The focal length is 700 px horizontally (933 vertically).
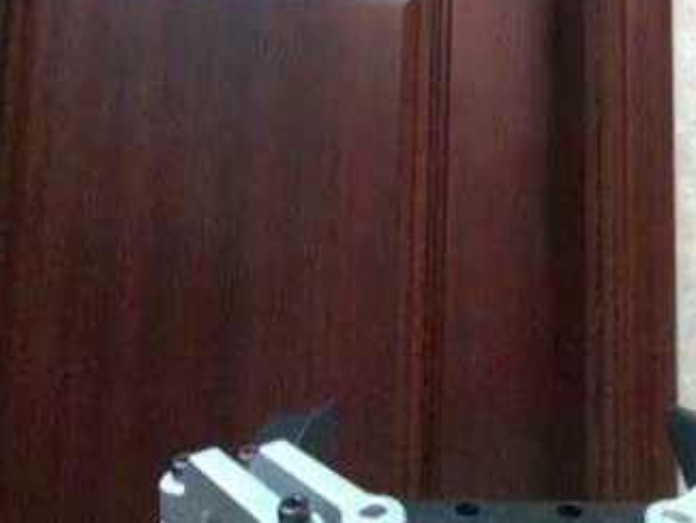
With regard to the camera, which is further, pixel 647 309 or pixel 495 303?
pixel 495 303

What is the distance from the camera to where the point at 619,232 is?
1.813 ft

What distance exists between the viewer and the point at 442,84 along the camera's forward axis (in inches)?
26.74

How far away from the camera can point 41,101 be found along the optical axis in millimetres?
698

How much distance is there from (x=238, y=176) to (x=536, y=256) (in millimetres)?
292

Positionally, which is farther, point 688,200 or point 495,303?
point 495,303

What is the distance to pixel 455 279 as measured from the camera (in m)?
0.671

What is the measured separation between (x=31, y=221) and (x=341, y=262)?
0.927ft

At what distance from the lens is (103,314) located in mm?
689

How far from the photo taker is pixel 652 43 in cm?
55.4

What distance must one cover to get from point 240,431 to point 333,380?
0.090 m

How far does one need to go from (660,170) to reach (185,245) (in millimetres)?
435

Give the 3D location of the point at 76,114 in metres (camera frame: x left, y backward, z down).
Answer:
(0.248, -0.696, -0.104)

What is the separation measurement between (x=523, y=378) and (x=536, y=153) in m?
0.166

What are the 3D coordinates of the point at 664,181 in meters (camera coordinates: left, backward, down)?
(-0.266, -0.549, -0.049)

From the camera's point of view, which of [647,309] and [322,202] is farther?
[322,202]

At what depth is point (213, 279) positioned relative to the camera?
0.686 metres

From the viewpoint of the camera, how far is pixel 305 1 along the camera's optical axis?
69.1 cm

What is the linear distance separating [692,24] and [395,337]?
35.0cm

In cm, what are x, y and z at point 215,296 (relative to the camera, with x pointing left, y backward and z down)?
(11.9, -68.5, 2.4)

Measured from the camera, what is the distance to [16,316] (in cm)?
69.1
